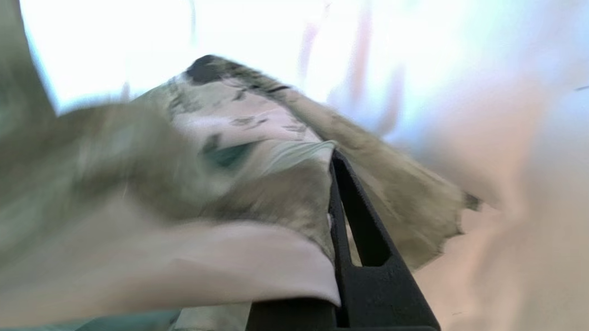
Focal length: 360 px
Point <581, 258> appears at a camera distance of 142 mm.
Seen from the camera, point <536, 250> lies at a depth of 152 mm.
Taking depth into account, point <560, 309> and point <581, 258> are 25 mm apart.
The depth of point <578, 279> is 144 mm.
The depth of point <551, 244> is 148 mm.
From the lens, point <560, 309> is about 151 mm away.
